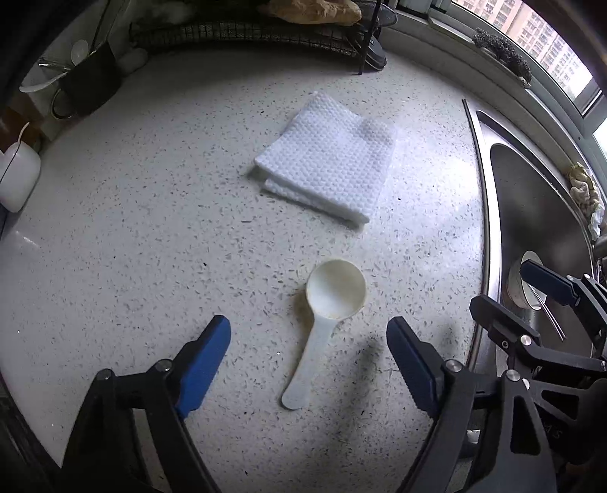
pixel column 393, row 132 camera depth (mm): 152
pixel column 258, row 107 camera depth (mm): 162
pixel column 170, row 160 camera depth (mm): 140
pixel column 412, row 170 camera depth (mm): 154
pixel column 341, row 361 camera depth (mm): 110
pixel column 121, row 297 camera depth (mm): 108
